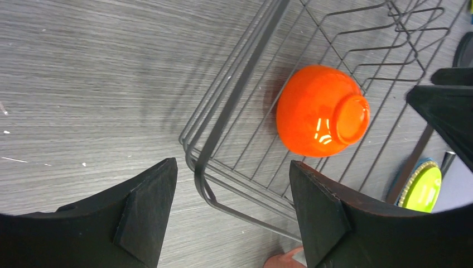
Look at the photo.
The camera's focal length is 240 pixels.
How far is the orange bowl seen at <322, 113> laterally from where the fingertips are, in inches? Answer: Right by 3.5 in
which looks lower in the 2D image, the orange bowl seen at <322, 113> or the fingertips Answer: The fingertips
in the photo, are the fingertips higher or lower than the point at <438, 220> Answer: Higher
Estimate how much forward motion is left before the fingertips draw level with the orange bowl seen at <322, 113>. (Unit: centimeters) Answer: Approx. 9.0 cm
